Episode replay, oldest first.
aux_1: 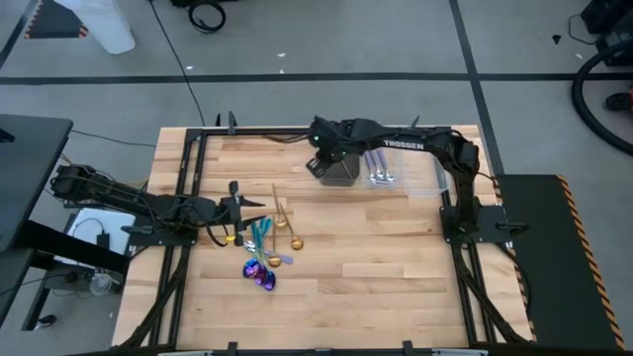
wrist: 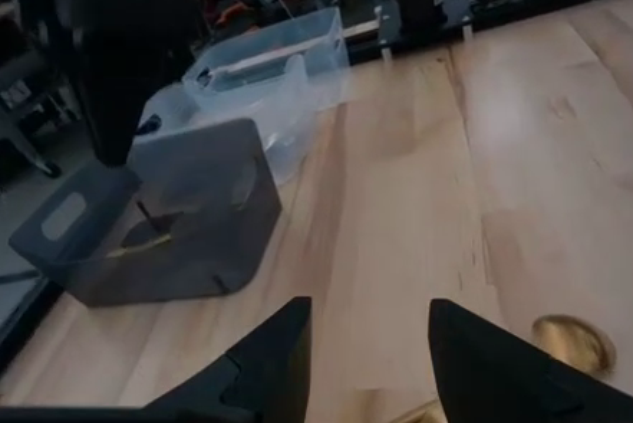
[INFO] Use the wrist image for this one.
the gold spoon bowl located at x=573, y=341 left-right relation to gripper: right
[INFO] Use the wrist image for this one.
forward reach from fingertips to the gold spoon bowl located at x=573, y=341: 111 millimetres
